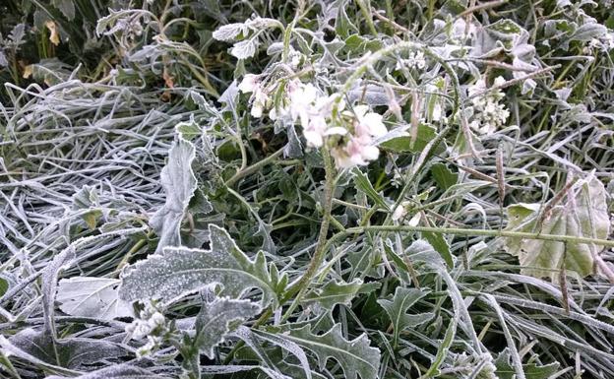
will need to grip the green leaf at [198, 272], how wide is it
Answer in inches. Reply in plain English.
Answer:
It's about 1.7 inches across.
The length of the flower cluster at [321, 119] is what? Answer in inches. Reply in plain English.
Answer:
Roughly 3.6 inches.
